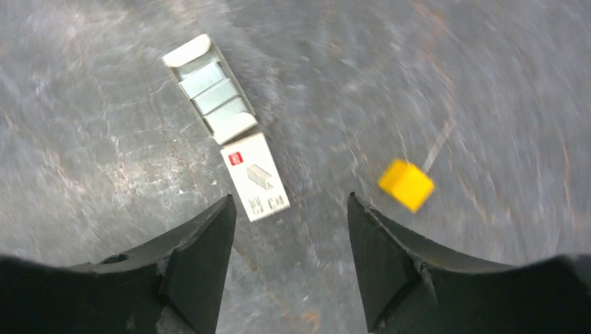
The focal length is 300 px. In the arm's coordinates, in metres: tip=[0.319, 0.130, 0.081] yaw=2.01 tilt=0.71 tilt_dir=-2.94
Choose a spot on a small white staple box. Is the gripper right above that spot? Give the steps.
Small white staple box: pixel (247, 153)
Where the gripper would land: (274, 175)
Offset right in the image ≈ -0.018 m
Offset up in the image ≈ 0.016 m
Image right, in the arm's axes = (cos(yaw), sin(yaw)) = (cos(2.01), sin(2.01)) = (-0.425, 0.905)
Image up, in the arm's axes = (-sin(yaw), cos(yaw)) = (-0.905, -0.425)
Move = offset right · image right + offset up · image up = -0.018 · (-0.425, 0.905) + 0.016 · (-0.905, -0.425) = (-0.007, -0.023) m
Target = tip + move = (0.319, 0.130) + (-0.007, -0.023) = (0.312, 0.107) m
Length of the move = √((-0.007)² + (-0.023)²) = 0.024 m
Lined up (within 0.02 m)? 0.024 ≥ 0.02, so no
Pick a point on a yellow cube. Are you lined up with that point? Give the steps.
Yellow cube: pixel (405, 182)
Where the gripper would land: (274, 175)
Offset right in the image ≈ 0.093 m
Offset up in the image ≈ -0.007 m
Image right, in the arm's axes = (cos(yaw), sin(yaw)) = (cos(2.01), sin(2.01)) = (-0.425, 0.905)
Image up, in the arm's axes = (-sin(yaw), cos(yaw)) = (-0.905, -0.425)
Move = offset right · image right + offset up · image up = 0.093 · (-0.425, 0.905) + (-0.007) · (-0.905, -0.425) = (-0.033, 0.087) m
Target = tip + move = (0.319, 0.130) + (-0.033, 0.087) = (0.286, 0.217) m
Length of the move = √((-0.033)² + 0.087²) = 0.093 m
Lined up (within 0.02 m)? 0.093 ≥ 0.02, so no
